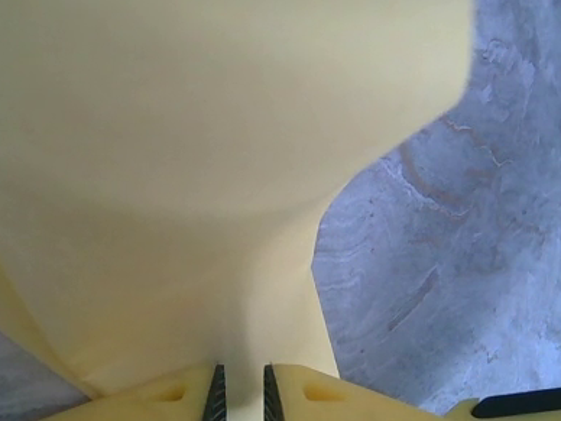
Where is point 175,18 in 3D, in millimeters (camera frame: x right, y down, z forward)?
(-13, -24, 69)

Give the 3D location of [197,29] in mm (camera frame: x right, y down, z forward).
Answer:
(-11, -23, 72)

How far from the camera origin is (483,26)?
0.138 m

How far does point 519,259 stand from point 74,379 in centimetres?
18.2

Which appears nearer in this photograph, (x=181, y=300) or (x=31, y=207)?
(x=31, y=207)

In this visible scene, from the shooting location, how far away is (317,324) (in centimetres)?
11.7

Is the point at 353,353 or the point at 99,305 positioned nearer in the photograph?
the point at 99,305

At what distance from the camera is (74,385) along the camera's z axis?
7.4cm

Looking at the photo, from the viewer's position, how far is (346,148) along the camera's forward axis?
0.106 meters

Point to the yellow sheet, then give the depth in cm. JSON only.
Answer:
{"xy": [126, 51], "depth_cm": 6.5}

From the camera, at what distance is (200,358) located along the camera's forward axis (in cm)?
9.2

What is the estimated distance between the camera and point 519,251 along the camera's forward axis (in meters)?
0.212

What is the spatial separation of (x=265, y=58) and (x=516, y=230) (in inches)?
5.87

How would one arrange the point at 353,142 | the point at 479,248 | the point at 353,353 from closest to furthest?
the point at 353,142 → the point at 353,353 → the point at 479,248

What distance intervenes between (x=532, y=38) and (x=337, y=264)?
96 mm

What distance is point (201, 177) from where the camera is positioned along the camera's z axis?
8.0 centimetres

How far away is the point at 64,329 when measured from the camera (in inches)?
2.78

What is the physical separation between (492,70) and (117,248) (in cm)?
11.4
